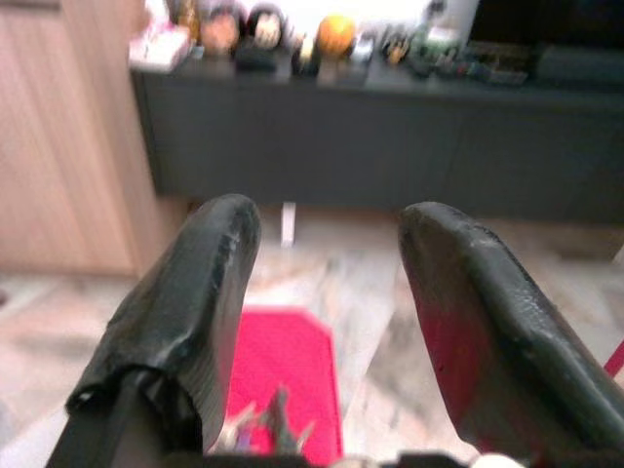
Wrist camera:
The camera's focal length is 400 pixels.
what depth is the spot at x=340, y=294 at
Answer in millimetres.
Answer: 1127 mm
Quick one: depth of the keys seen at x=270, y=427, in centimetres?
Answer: 36.2 cm
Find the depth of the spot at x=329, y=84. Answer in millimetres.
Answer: 882 mm
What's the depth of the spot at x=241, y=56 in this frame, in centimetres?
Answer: 90.2 cm
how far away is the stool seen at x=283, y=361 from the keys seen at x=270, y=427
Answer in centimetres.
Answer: 7.6 cm
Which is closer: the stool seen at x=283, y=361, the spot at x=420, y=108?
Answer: The stool seen at x=283, y=361
